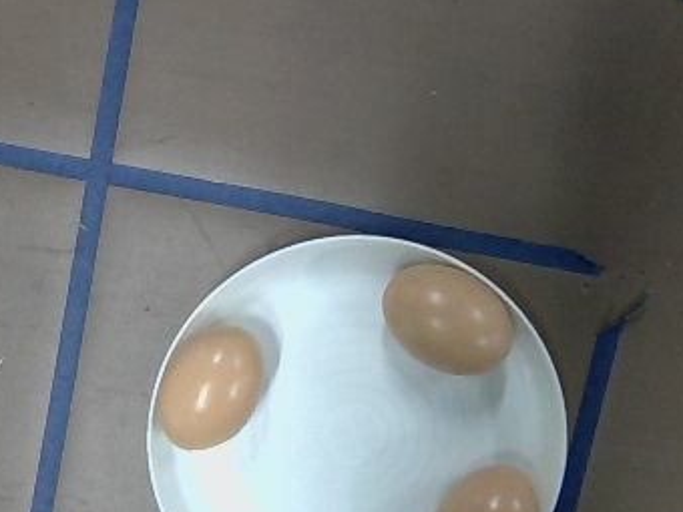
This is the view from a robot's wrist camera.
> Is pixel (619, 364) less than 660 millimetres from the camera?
Yes
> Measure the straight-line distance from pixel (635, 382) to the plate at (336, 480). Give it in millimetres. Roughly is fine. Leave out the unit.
154
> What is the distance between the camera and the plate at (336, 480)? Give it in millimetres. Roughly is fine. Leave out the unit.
454
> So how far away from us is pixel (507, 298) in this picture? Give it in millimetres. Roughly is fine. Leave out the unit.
450
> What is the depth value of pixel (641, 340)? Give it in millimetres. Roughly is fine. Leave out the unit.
454
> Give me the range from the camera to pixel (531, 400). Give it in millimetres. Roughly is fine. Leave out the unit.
444
